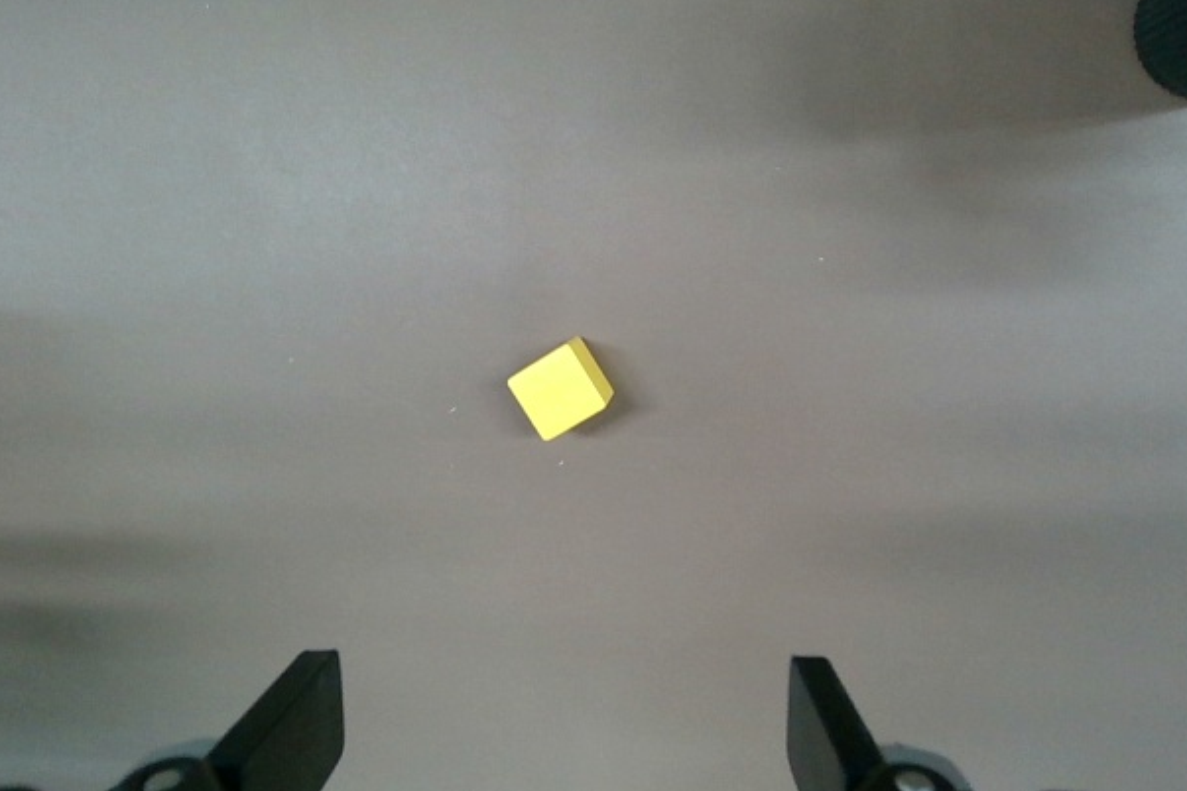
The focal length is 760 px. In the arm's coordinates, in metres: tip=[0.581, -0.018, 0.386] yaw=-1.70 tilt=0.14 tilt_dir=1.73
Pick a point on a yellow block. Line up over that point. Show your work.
Yellow block: pixel (563, 386)
Spot straight below the gripper: (673, 399)
Offset right in the image ≈ -0.069 m
Offset up in the image ≈ 0.015 m
Image right, in the arm's axes = (cos(yaw), sin(yaw)) = (cos(-1.70), sin(-1.70)) = (-0.129, -0.992)
Image up, in the arm's axes = (-sin(yaw), cos(yaw)) = (0.992, -0.129)
Move = offset right × image right + offset up × image up = -0.069 × (-0.129, -0.992) + 0.015 × (0.992, -0.129) = (0.024, 0.067) m
Target = tip + move = (0.581, -0.018) + (0.024, 0.067) = (0.605, 0.049) m
Length of the move = √(0.024² + 0.067²) = 0.071 m
Lined up already (within 0.02 m)? 0.071 ≥ 0.02, so no
